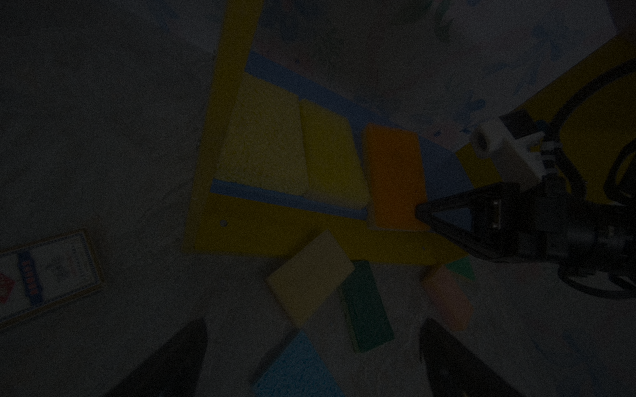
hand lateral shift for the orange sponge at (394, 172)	9.7 centimetres right.
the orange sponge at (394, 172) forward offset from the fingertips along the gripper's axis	18.2 centimetres.
